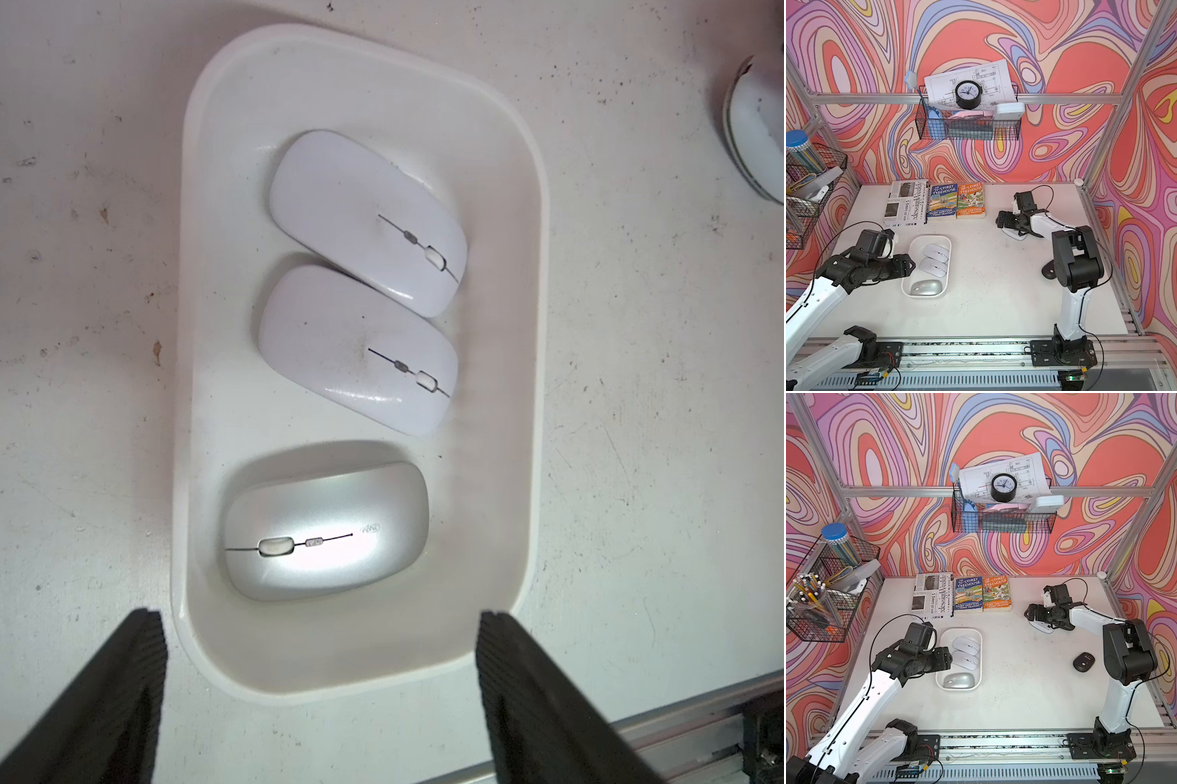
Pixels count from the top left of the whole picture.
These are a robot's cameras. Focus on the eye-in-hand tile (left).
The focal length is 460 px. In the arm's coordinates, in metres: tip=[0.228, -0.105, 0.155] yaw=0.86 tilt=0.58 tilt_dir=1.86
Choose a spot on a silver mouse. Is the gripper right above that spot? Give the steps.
Silver mouse: pixel (325, 530)
Where the gripper would land: (245, 498)
Offset right in the picture: about 0.036 m
Offset up in the picture: about -0.015 m
Picture right, in the arm's axes = (cos(yaw), sin(yaw)) = (cos(0.86), sin(0.86)) = (0.652, 0.758)
Picture up, in the arm's axes = (-sin(yaw), cos(yaw)) = (-0.758, 0.652)
Move = offset right * picture right + offset up * picture up = 0.036 * (0.652, 0.758) + (-0.015) * (-0.758, 0.652) = (0.035, 0.018) m
Goal = tip + move = (0.228, -0.105) + (0.035, 0.018) = (0.263, -0.087) m
Length of the move = sqrt(0.035^2 + 0.018^2) = 0.039 m
Lined up (within 0.02 m)? 0.039 >= 0.02, so no
